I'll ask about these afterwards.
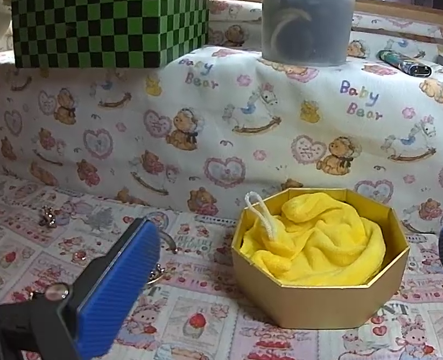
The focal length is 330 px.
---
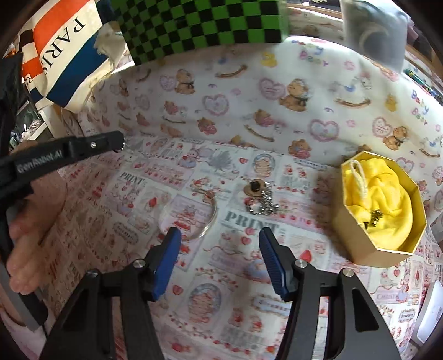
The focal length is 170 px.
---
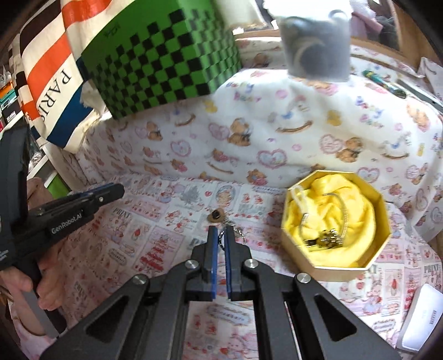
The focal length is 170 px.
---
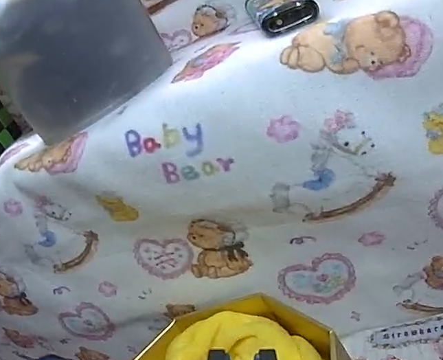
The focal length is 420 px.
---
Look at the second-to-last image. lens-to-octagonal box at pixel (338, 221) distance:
15 centimetres
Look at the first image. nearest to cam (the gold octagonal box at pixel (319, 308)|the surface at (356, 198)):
the gold octagonal box at pixel (319, 308)
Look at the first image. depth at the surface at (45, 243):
27 centimetres
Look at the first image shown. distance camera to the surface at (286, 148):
27 centimetres
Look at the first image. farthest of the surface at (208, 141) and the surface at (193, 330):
the surface at (208, 141)
